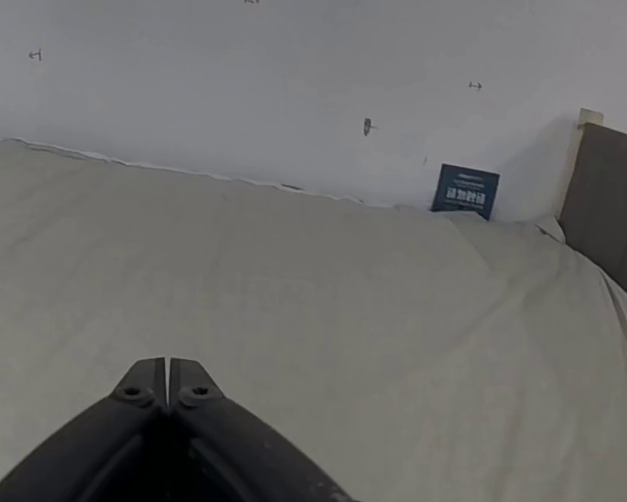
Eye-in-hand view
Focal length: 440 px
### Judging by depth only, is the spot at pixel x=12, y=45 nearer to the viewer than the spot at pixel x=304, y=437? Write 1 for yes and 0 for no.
0

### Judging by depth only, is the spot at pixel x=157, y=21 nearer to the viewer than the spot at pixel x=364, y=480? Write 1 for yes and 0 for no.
0

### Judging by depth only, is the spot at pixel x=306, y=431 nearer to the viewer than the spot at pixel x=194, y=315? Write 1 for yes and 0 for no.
1

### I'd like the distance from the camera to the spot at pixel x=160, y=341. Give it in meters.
0.460 metres

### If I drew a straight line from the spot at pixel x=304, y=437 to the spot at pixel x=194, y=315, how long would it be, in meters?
0.207 metres

